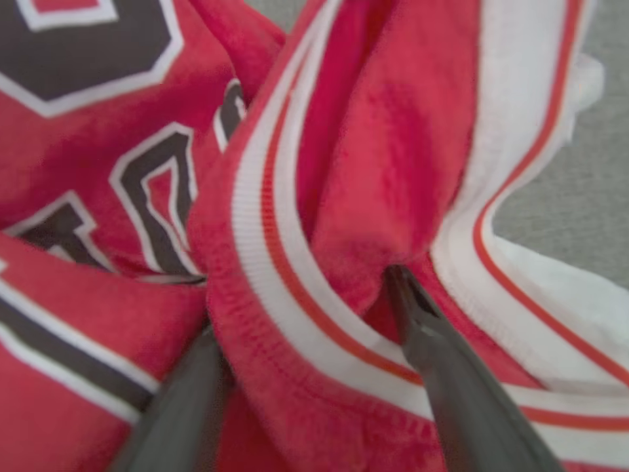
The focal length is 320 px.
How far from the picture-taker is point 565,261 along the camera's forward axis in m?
0.118

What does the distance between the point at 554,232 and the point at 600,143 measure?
0.159 feet

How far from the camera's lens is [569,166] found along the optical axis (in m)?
0.127

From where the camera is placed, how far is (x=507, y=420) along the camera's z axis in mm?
58

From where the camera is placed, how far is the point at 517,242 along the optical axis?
0.392 ft

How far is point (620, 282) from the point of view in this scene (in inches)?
4.56

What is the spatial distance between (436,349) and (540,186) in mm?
89

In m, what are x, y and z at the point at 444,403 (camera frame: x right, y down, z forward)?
(0.028, 0.036, 0.070)

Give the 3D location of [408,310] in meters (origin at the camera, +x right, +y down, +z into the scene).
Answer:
(0.025, 0.020, 0.085)

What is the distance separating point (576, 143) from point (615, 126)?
23 mm

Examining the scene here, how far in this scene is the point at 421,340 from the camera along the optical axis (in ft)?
0.270

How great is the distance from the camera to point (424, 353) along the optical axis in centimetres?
8.0

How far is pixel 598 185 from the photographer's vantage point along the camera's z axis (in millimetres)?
124
